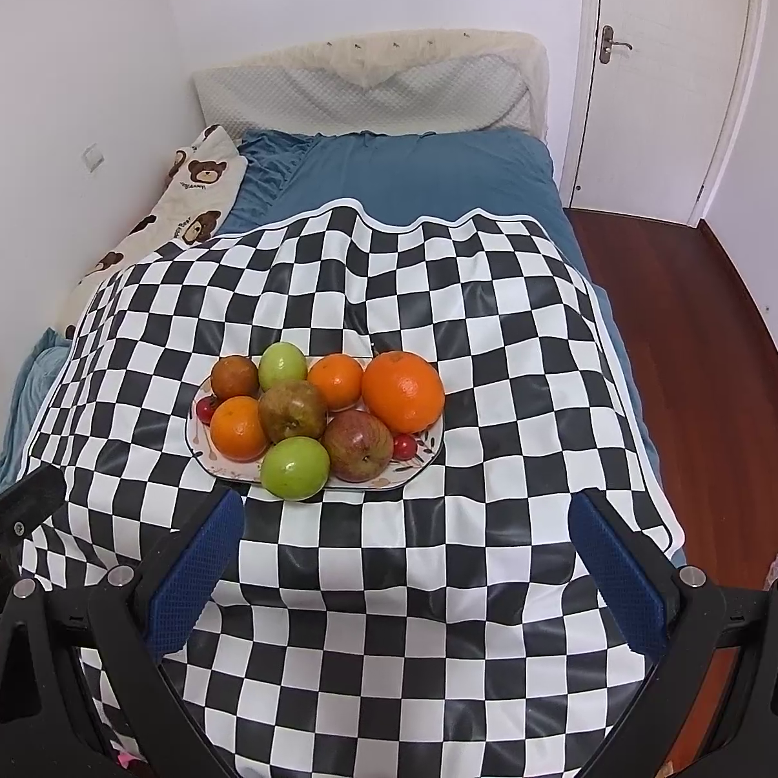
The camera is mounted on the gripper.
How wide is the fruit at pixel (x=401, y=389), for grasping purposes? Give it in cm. 8.5
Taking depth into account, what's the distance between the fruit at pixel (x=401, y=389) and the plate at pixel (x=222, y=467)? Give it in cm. 20.1
